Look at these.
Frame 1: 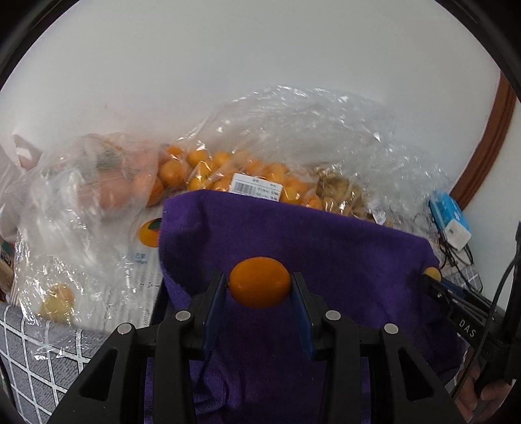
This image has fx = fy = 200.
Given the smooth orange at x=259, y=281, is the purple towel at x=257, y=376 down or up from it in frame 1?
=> Down
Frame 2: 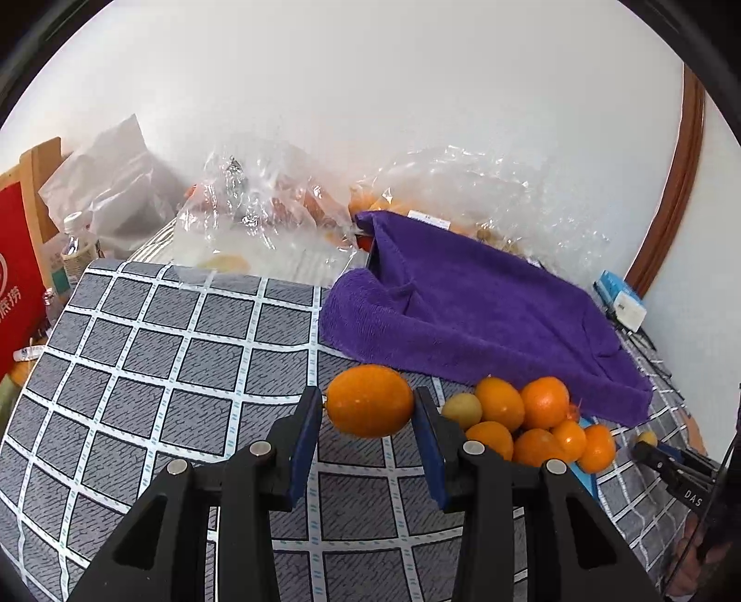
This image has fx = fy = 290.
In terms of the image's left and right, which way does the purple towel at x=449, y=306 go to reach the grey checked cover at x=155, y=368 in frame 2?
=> Left
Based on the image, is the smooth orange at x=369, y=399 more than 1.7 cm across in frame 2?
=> Yep
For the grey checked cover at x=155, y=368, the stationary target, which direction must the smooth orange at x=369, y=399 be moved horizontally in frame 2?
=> Left
